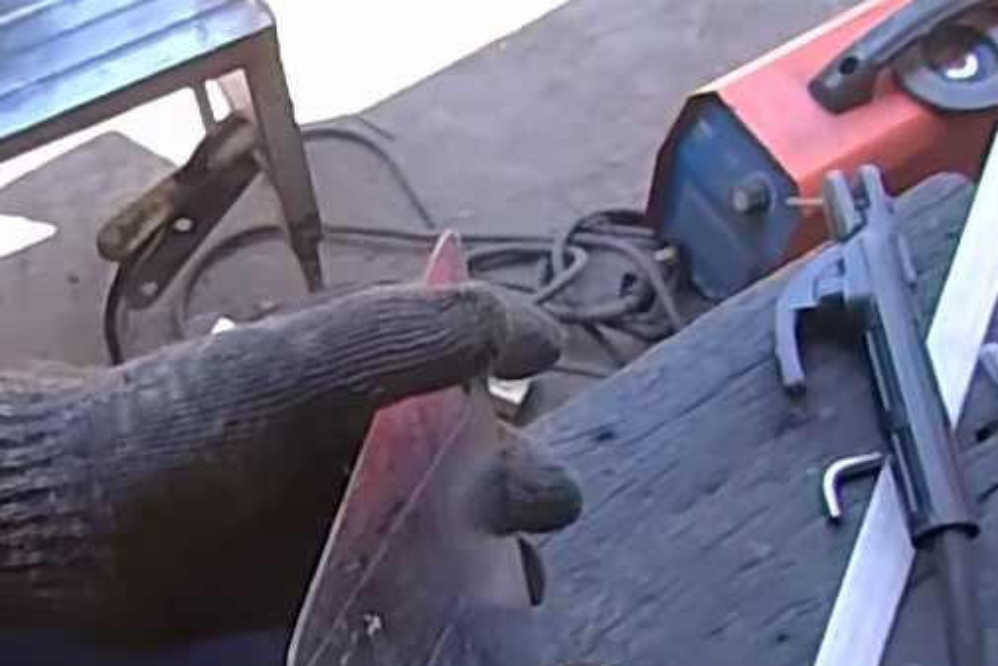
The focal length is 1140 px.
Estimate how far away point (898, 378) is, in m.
0.509
